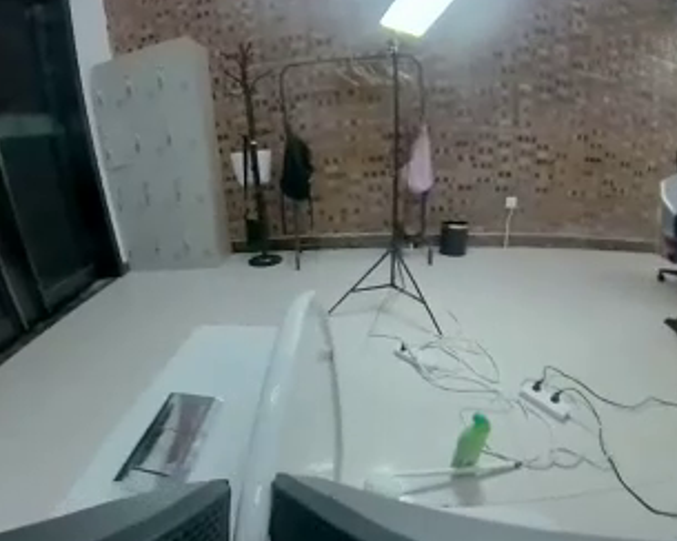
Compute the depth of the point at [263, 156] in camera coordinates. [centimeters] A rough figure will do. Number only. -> 253
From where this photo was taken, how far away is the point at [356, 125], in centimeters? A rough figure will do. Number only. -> 267
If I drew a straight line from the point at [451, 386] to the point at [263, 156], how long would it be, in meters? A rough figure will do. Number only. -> 2.10
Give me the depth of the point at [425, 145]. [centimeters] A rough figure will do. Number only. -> 243
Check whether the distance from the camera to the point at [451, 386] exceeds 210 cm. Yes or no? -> No
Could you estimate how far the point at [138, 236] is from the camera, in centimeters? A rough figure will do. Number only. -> 253
